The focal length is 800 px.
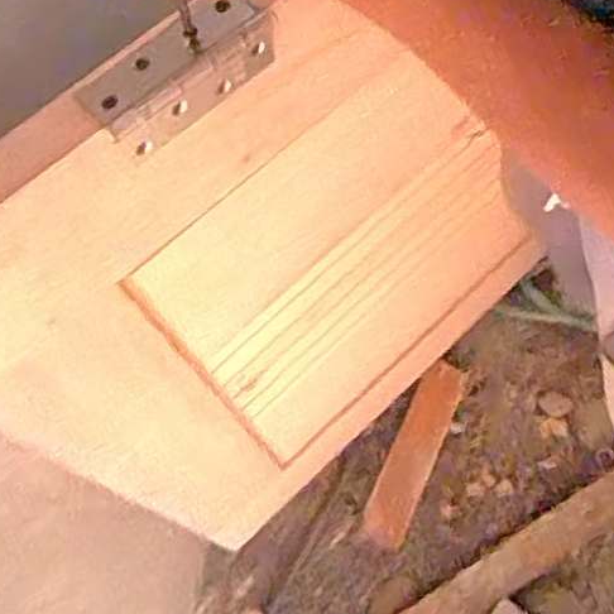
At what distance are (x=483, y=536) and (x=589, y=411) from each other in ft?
0.78

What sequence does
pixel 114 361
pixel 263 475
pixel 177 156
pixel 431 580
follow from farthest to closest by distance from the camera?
pixel 431 580 → pixel 263 475 → pixel 114 361 → pixel 177 156

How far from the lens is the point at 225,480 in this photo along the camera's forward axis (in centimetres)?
86.8

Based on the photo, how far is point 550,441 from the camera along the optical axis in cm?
116.7

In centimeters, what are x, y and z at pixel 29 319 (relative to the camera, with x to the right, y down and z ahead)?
(-15.6, 0.6, 46.0)

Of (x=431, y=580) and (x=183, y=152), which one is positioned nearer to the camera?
(x=183, y=152)

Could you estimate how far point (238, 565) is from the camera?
45.48 inches

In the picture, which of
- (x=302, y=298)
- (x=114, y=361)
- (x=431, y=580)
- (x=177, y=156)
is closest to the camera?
(x=177, y=156)

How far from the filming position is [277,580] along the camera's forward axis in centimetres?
115.4

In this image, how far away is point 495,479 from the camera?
1158mm

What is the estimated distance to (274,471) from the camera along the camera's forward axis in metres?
0.95

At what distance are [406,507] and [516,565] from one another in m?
0.17

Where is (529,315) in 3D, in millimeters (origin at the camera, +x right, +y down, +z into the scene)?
(344, 12, 1219)

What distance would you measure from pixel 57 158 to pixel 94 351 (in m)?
0.18

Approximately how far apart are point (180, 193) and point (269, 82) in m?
0.09

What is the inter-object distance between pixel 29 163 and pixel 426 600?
898 mm

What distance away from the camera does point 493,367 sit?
3.966 ft

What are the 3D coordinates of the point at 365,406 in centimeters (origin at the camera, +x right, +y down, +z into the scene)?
(7.7, 12.6, 104.4)

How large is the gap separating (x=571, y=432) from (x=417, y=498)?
0.24 m

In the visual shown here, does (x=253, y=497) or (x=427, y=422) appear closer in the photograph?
(x=253, y=497)

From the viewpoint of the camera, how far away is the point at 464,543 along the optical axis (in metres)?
1.13

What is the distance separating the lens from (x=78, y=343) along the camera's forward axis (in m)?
0.51

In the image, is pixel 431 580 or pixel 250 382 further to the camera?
pixel 431 580
